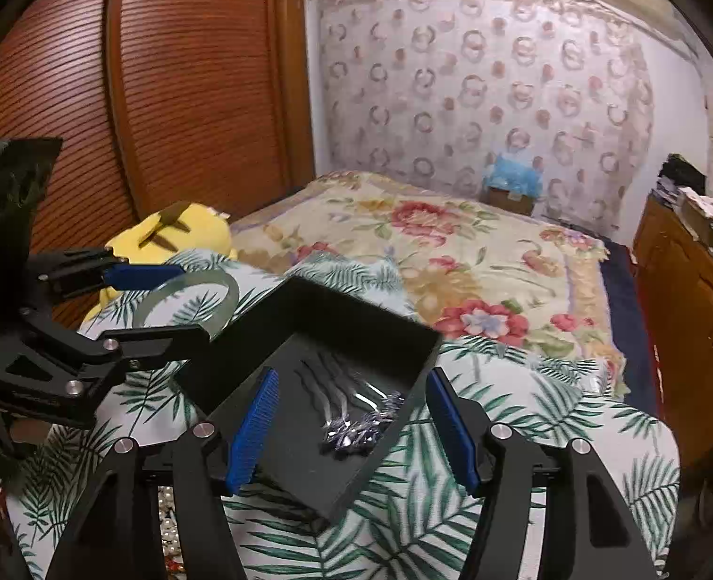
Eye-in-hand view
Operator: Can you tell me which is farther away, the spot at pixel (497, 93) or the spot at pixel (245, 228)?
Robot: spot at pixel (497, 93)
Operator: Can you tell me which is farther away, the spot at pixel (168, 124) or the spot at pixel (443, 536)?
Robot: spot at pixel (168, 124)
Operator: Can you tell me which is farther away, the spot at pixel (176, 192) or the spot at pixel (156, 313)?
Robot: spot at pixel (176, 192)
